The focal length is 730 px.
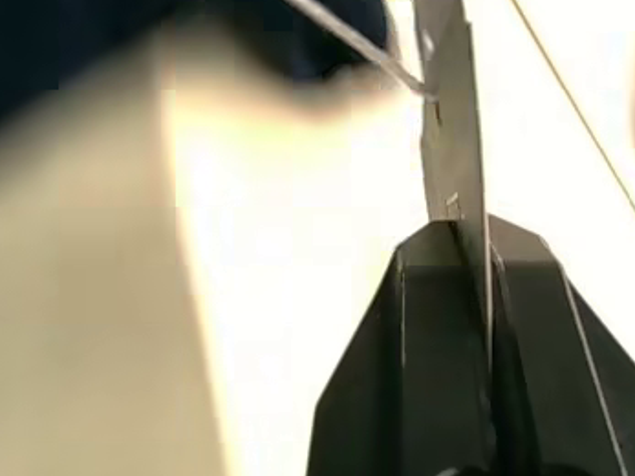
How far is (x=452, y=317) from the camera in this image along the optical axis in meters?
0.070

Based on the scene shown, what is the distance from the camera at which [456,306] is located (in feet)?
0.234

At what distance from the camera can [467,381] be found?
0.064 metres

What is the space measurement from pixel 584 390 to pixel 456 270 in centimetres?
1.9

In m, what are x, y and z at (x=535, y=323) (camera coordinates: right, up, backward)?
(0.021, -0.008, -0.067)

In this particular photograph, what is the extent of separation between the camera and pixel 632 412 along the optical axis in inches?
2.42

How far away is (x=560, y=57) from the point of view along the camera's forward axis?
270 mm

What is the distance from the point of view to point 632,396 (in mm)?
63

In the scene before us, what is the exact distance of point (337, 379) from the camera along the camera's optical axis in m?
0.067

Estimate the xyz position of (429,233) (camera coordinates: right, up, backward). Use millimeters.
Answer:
(14, 1, -89)

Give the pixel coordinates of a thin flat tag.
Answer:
(447, 105)

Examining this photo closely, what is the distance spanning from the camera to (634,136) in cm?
29.6
